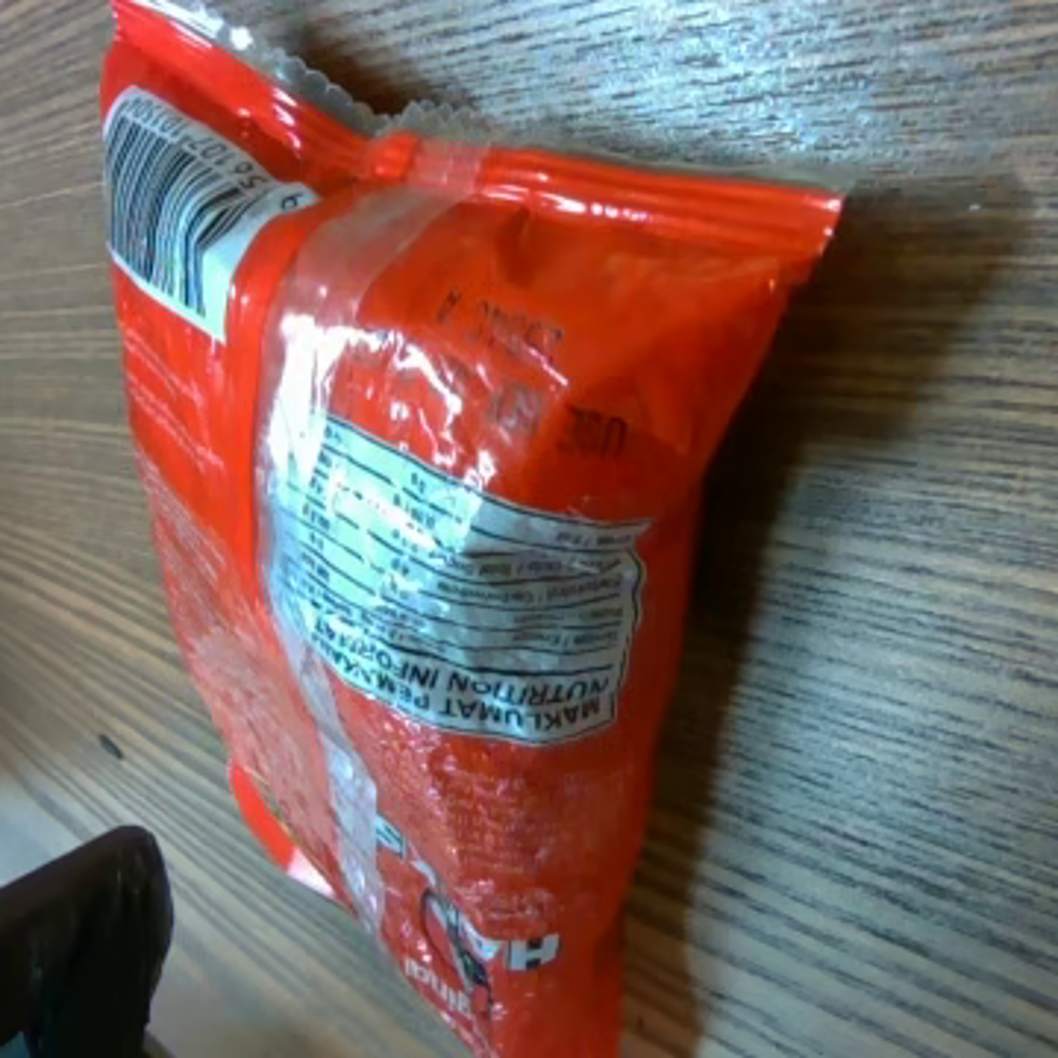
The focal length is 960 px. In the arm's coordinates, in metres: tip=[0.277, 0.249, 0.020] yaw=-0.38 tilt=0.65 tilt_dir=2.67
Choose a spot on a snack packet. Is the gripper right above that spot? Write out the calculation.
Snack packet: pixel (448, 321)
Spot straight below the gripper: (783, 730)
Gap right in the image ≈ -0.019 m
Gap up in the image ≈ 0.053 m
Image right, in the arm's axes = (cos(yaw), sin(yaw)) = (cos(-0.38), sin(-0.38)) = (0.929, -0.371)
Image up, in the arm's axes = (-sin(yaw), cos(yaw)) = (0.371, 0.929)
Move = gap right * image right + gap up * image up = -0.019 * (0.929, -0.371) + 0.053 * (0.371, 0.929) = (0.002, 0.056) m
Goal = tip + move = (0.277, 0.249) + (0.002, 0.056) = (0.279, 0.305) m
Length of the move = sqrt(0.002^2 + 0.056^2) = 0.056 m
Lined up (within 0.02 m)? 0.056 >= 0.02, so no
